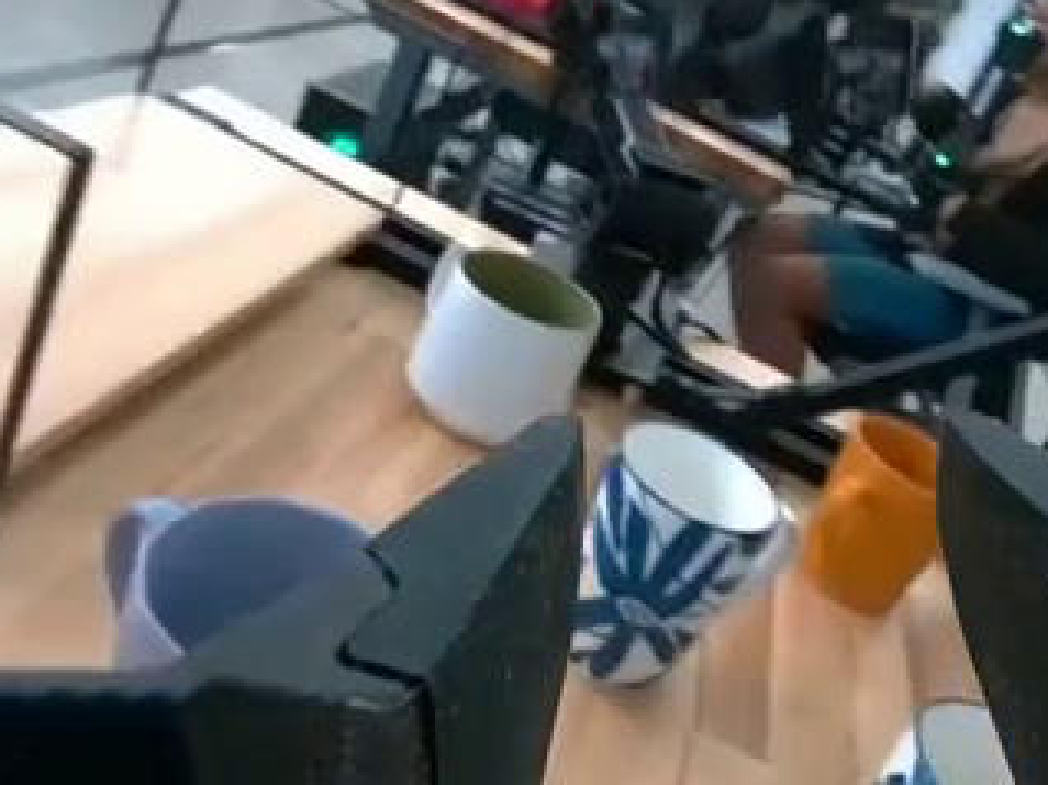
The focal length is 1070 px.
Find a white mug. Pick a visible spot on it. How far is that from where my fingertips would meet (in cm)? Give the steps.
Where the fingertips would meet: at (778, 465), depth ≈ 11.0 cm
White mug: at (509, 334), depth ≈ 62.3 cm
Forward = object depth − fingertip depth = 62.3 − 11.0 = 51.3 cm
Right of the fingertips ≈ -10.9 cm
Down from the fingertips ≈ 1.4 cm
Straight-line distance = √(forward² + right² + down²) = √(51.3² + (-10.9)² + 1.4²) = 52.5 cm
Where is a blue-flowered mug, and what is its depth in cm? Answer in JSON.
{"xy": [690, 539], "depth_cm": 45.2}
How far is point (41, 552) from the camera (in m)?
0.424
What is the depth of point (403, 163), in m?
2.126
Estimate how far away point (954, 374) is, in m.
0.752
